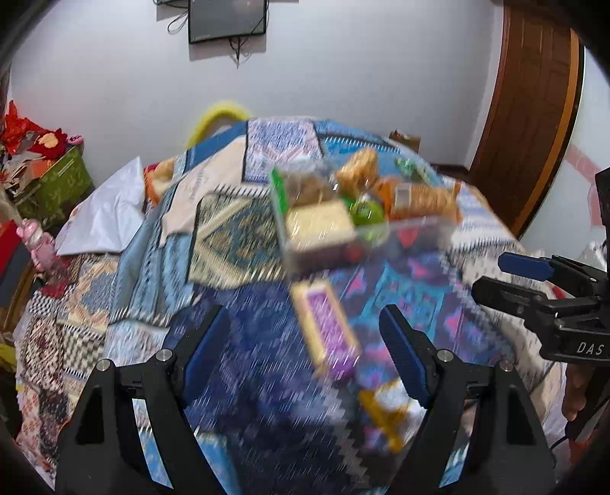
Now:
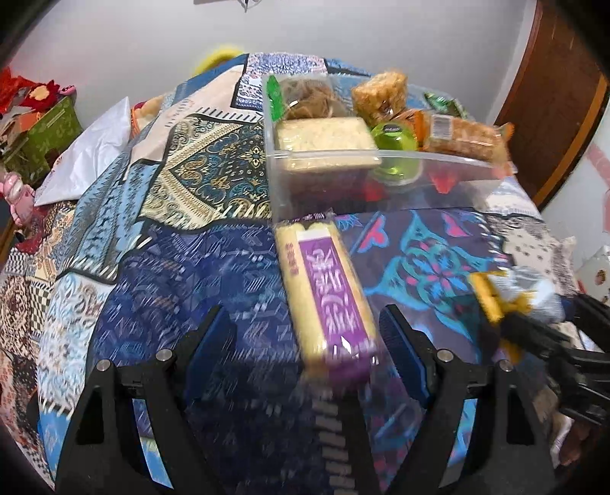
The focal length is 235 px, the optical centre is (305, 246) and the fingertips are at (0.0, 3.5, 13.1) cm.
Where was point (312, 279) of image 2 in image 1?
[315, 317]
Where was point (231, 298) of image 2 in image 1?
[265, 333]
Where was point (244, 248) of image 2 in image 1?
[269, 300]
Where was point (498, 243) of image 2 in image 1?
[458, 274]
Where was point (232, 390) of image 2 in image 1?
[270, 389]
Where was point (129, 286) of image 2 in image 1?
[189, 330]
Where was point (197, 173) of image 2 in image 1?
[224, 243]
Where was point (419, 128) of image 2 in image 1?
[387, 197]
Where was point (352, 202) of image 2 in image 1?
[340, 261]
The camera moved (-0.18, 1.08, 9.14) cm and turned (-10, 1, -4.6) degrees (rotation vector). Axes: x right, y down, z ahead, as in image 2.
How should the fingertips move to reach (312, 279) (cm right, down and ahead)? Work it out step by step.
Same point in image 1: (315, 317)
Lens distortion: small
Without the rotation = (315, 317) rotated by (10, -1, 4.6) degrees = (307, 274)
Disparity in x = 307 - 312 = -5 px, too small to triangulate
Estimated depth ≈ 13.2 cm
Right of the camera = (x - centre x) · depth / focal length = (312 - 305) · 13.2 / 235 = 0.4 cm
Down from the camera = (y - centre y) · depth / focal length = (279 - 246) · 13.2 / 235 = 1.9 cm
Offset = (right, down, depth) - fingertips = (0.4, 1.9, 13.2) - (0.0, 3.5, 13.1) = (0.4, -1.6, 0.1) cm
Between the fingers? maybe
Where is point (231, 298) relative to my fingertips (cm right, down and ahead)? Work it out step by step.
Same point in image 1: (265, 333)
Lens distortion: small
Without the rotation = (265, 333) rotated by (10, -1, 4.6) degrees = (258, 286)
Disparity in x = 258 - 231 = 27 px
Pixels from centre = 258 - 305 = -47 px
Depth = (focal length · move right - pixels from centre · move ahead) / disparity = (235 · (-0.18) - (-47) · 9.14) / 27 = (-42.3 - (-429.58)) / 27 = 387.28 / 27 = 14.3 cm
Right of the camera ≈ -4.8 cm
Down from the camera ≈ 3.4 cm
Offset = (right, down, depth) - fingertips = (-4.8, 3.4, 14.3) - (0.0, 3.5, 13.1) = (-4.8, -0.1, 1.2) cm
Between the fingers? maybe
